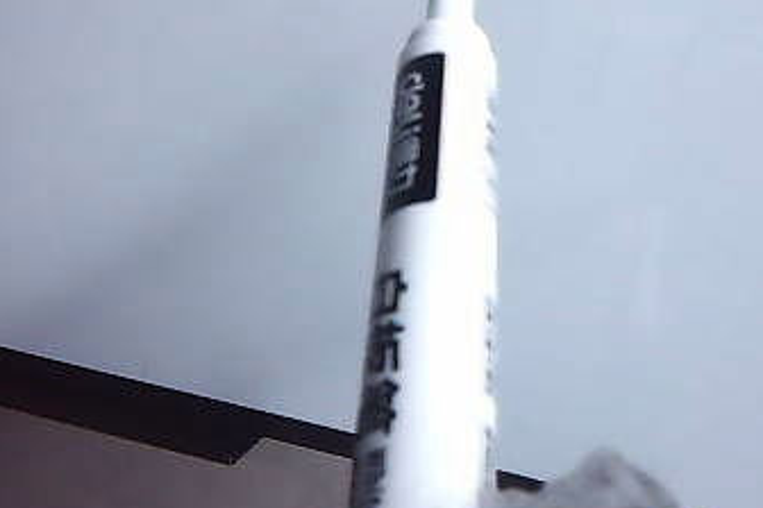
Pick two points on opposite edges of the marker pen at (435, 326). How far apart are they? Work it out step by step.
Real span ≈ 1.3 cm
Endpoints: (370, 319), (489, 333)
Apparent span = sqrt((489 - 370)^2 + (333 - 319)^2) = 120 px
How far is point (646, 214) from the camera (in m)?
0.444
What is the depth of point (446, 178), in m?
0.122
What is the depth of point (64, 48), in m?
0.476
